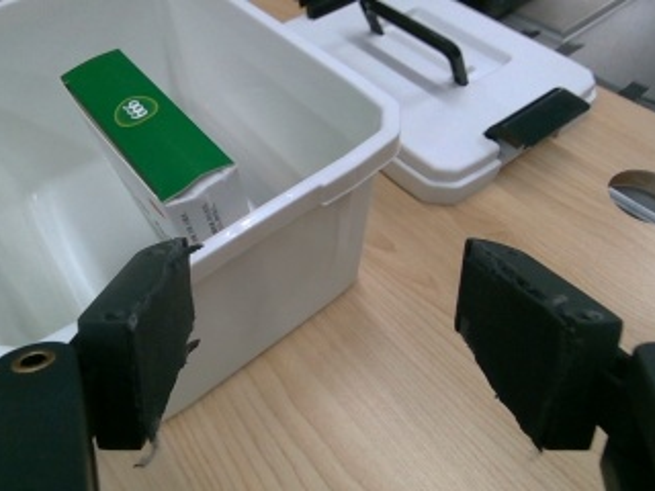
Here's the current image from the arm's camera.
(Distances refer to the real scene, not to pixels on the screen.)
The distance of the spot at column 516, row 459 from the spot at column 416, row 72 is about 10.9 inches.
The picture puts the spot at column 217, row 399 at a depth of 9.5 inches.
Given the spot at column 516, row 459 and the spot at column 623, row 113, the farther one from the lens is the spot at column 623, row 113.
The estimated depth of the spot at column 416, row 72 from the camera is 14.1 inches.
The distance from the camera to the spot at column 551, row 183 is 13.0 inches.
Measured from the camera, the spot at column 369, row 113 is 7.6 inches away.
The segment joining the spot at column 217, row 399 and the spot at column 369, row 113 has a length of 6.6 inches.
Between the spot at column 348, row 254 and the spot at column 551, row 183, the distance is 7.1 inches.
